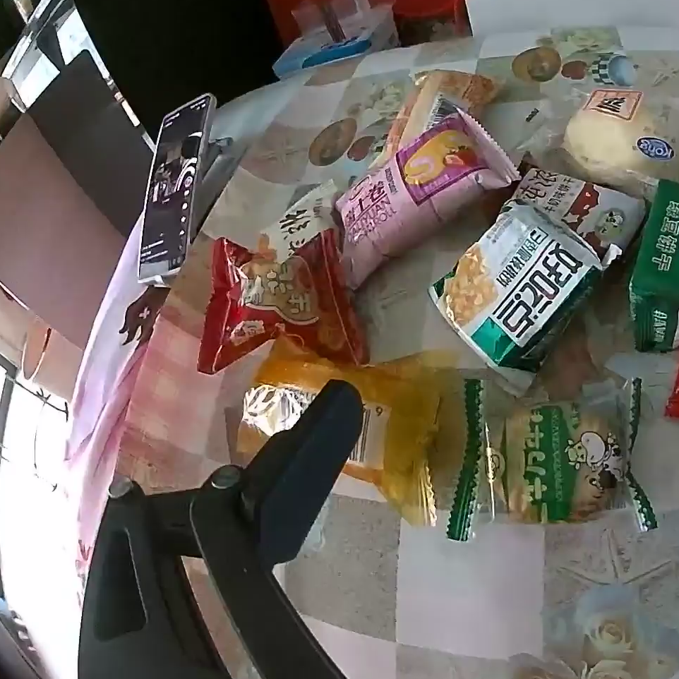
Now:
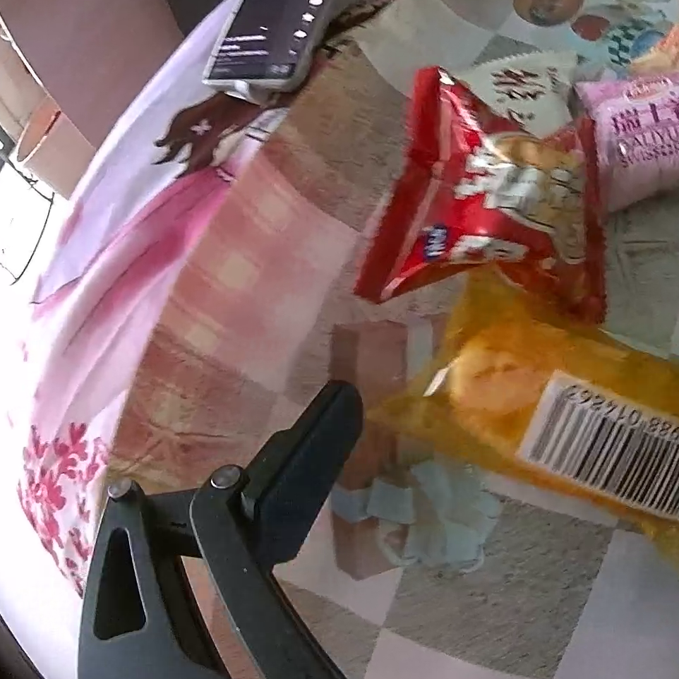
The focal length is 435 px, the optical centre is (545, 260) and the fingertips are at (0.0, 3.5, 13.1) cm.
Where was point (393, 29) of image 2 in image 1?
[226, 212]
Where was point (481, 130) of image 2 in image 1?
[236, 266]
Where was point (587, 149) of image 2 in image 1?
[319, 250]
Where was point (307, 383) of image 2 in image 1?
[216, 446]
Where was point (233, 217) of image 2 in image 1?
[156, 357]
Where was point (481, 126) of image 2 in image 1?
[237, 263]
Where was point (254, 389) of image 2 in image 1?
[188, 455]
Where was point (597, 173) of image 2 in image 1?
[337, 263]
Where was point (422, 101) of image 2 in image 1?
[217, 259]
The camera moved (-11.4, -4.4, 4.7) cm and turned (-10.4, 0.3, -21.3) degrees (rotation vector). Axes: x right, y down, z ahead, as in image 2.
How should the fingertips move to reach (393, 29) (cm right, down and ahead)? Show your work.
Match in image 1: (226, 212)
Lens distortion: too large to triangulate
Estimated depth ~ 17.0 cm
Right of the camera ~ -6.9 cm
Down from the camera ~ -10.5 cm
From the fingertips = (right, down, depth) - fingertips = (-6.9, -10.5, 17.0) - (0.0, 3.5, 13.1) = (-6.9, -14.0, 3.9) cm
Between the fingers? no
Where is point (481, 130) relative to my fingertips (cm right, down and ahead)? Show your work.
Match in image 1: (236, 266)
Lens distortion: too large to triangulate
Estimated depth ~ 11.2 cm
Right of the camera ~ -1.7 cm
Down from the camera ~ -3.5 cm
From the fingertips = (right, down, depth) - fingertips = (-1.7, -3.5, 11.2) - (0.0, 3.5, 13.1) = (-1.7, -7.0, -1.9) cm
Between the fingers? no
